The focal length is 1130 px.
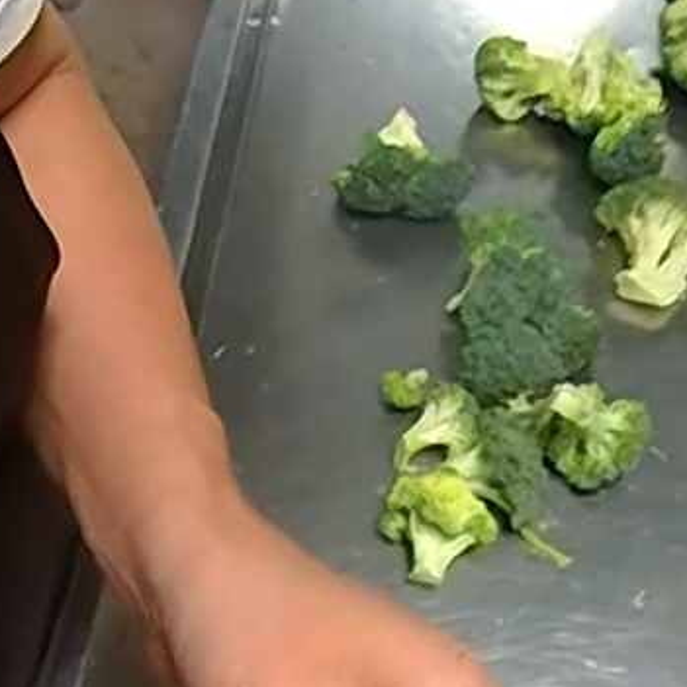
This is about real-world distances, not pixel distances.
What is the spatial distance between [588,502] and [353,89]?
11.49 inches

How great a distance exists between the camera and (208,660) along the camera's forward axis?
26.2 centimetres

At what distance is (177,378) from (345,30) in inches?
17.18

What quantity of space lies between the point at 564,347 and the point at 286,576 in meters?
0.282

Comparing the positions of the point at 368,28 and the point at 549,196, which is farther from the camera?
the point at 368,28

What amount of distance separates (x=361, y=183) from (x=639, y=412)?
0.616 feet

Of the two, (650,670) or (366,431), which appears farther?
(366,431)

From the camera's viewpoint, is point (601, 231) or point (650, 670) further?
point (601, 231)

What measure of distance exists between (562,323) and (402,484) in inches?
4.18

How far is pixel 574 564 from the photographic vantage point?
19.26 inches

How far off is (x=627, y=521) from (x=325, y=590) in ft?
0.886

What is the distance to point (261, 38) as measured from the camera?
0.711 metres

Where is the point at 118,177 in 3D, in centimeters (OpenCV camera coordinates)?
(-7.6, -5.6, 38.2)

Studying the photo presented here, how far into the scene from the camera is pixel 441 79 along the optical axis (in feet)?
2.180

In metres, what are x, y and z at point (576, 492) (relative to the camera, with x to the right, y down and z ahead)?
(0.104, 0.067, 0.513)

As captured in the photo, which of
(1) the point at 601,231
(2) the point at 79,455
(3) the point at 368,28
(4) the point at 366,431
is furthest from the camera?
(3) the point at 368,28

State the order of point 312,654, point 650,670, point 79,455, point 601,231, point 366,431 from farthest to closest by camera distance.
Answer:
1. point 601,231
2. point 366,431
3. point 650,670
4. point 79,455
5. point 312,654

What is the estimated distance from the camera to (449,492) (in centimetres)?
47.9

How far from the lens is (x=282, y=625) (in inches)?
10.26

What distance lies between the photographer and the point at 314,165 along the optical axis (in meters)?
0.640

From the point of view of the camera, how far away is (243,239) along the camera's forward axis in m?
0.621

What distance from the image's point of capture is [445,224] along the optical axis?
60.9cm

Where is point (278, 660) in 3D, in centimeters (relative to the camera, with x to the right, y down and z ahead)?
(-1.5, 7.3, 25.6)
